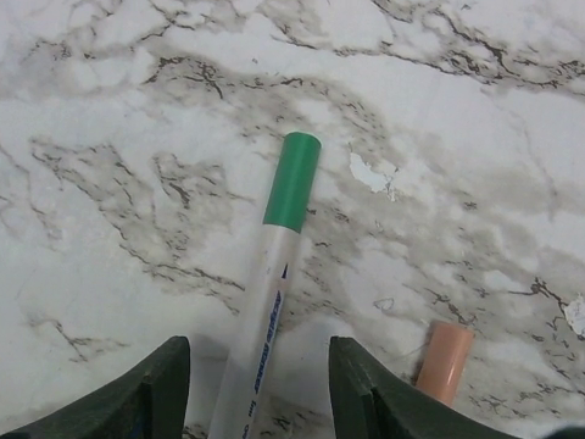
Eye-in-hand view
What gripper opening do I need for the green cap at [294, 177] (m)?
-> 0.012 meters.
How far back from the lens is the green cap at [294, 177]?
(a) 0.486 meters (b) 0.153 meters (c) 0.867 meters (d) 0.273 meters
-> b
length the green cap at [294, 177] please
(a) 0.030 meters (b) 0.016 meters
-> a
